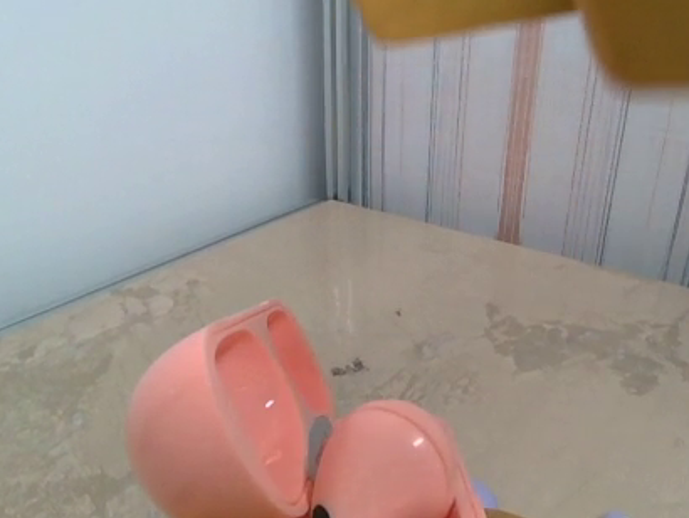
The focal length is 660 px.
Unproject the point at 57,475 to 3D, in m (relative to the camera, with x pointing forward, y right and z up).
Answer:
(0.407, -0.178, -0.134)

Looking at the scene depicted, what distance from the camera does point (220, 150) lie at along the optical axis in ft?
2.78

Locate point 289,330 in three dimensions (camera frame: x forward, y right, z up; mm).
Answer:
(100, -8, -11)

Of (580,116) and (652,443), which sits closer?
(652,443)

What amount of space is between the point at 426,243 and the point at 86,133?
0.38 meters

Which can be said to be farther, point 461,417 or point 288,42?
point 288,42

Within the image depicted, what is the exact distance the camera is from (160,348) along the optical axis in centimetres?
54.6

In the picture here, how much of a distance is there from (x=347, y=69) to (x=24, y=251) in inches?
17.89

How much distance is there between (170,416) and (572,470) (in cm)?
39.6

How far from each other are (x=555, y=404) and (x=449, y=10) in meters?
0.42

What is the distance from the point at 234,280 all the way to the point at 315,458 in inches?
23.66

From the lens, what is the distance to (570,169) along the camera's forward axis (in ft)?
2.46

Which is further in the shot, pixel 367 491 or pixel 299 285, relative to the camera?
pixel 299 285

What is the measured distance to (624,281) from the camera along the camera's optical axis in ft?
2.14

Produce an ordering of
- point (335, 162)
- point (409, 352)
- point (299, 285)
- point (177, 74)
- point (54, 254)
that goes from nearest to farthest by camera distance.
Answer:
point (409, 352), point (299, 285), point (54, 254), point (177, 74), point (335, 162)

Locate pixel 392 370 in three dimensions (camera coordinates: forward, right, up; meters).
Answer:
(0.510, 0.038, -0.088)

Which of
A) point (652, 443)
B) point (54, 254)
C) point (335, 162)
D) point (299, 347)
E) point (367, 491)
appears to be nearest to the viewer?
point (367, 491)

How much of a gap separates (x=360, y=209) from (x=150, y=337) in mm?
371

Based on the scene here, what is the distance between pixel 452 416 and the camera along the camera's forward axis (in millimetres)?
453

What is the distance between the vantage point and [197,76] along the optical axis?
2.594 ft

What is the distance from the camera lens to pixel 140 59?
0.72 metres

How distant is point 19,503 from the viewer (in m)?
0.39

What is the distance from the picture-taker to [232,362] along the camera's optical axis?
74 mm
